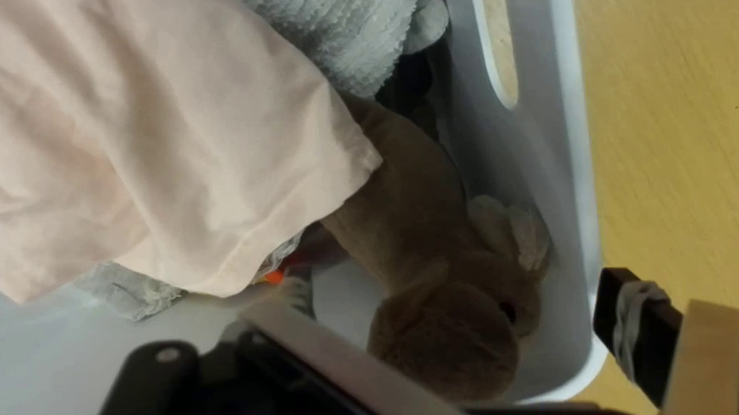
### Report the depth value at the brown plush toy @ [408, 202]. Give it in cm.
20.2 centimetres

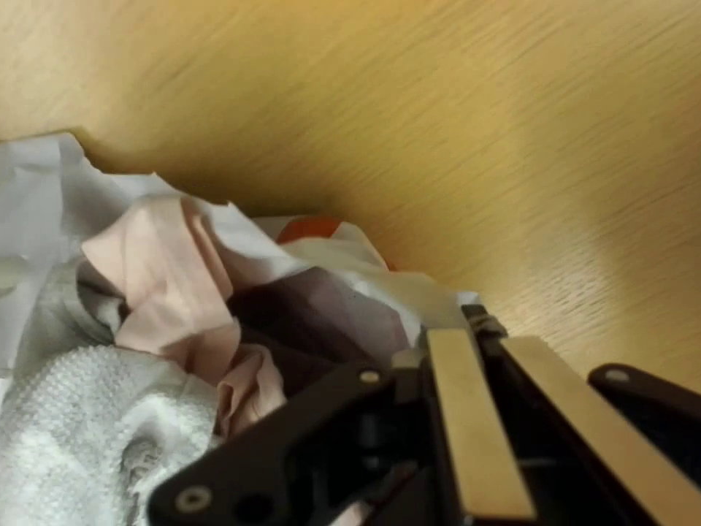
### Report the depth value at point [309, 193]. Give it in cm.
27.6 centimetres

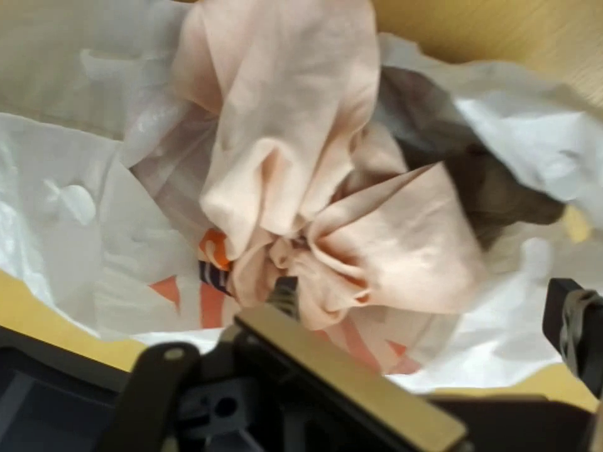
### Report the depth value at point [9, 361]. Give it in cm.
80.2 centimetres

